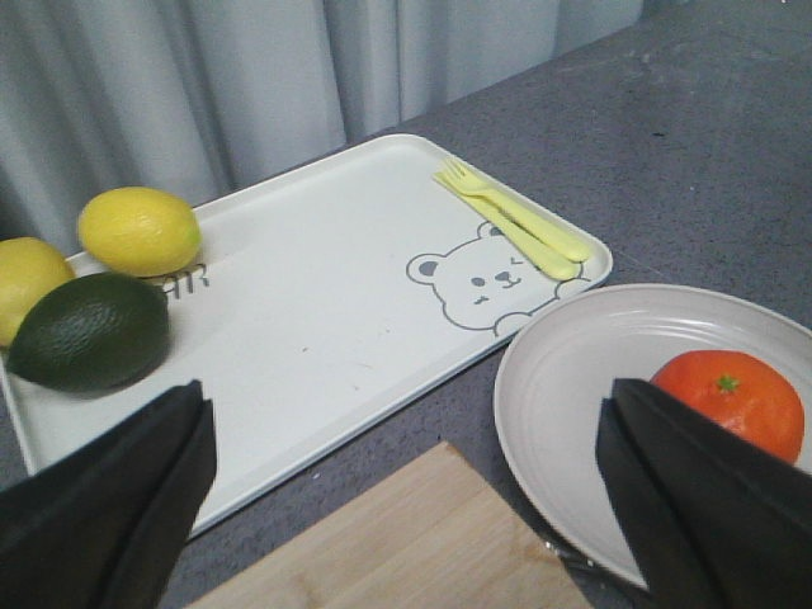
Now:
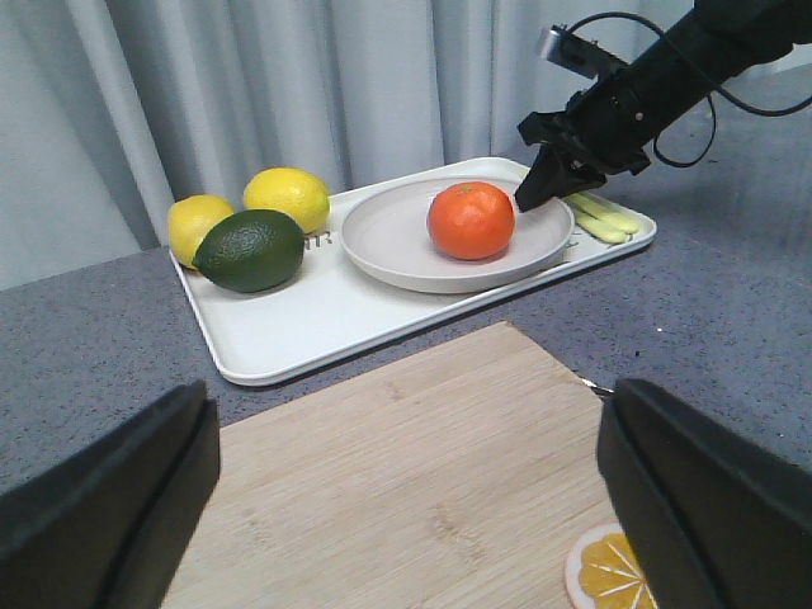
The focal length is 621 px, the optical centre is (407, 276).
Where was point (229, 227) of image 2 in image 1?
[52, 315]
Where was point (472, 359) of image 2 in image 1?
[408, 520]
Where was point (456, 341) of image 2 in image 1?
[384, 484]
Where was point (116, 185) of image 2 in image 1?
out of view
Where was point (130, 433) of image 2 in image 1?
on the gripper
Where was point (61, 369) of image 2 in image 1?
out of view
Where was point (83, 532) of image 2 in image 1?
on the gripper
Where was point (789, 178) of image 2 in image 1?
[746, 162]
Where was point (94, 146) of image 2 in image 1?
out of view
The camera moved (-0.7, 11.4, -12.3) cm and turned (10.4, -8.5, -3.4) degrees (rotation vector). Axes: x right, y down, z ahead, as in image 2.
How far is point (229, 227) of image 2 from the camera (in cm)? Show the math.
Match in image 1: (52, 315)
Lens distortion: small
Without the rotation = (52, 315) rotated by (-10.4, 8.5, 3.4) degrees = (154, 406)
Parallax in y = 406 - 227 = 179 px
Pixels from centre = 406 - 276 = 130 px
Depth = (focal length * move down - pixels from centre * move ahead) / parallax = (621 * 11.4 - 130 * (-12.3)) / 179 = (7079.4 - (-1599)) / 179 = 8678.4 / 179 = 48.5 cm
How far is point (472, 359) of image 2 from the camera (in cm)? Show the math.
Match in image 1: (408, 520)
Lens distortion: small
Without the rotation = (408, 520) rotated by (-10.4, 8.5, 3.4) degrees = (486, 668)
Parallax in y = 668 - 359 = 309 px
Pixels from centre = 668 - 276 = 392 px
Depth = (focal length * move down - pixels from centre * move ahead) / parallax = (621 * 11.4 - 392 * (-12.3)) / 309 = (7079.4 - (-4821.6)) / 309 = 11901 / 309 = 38.5 cm
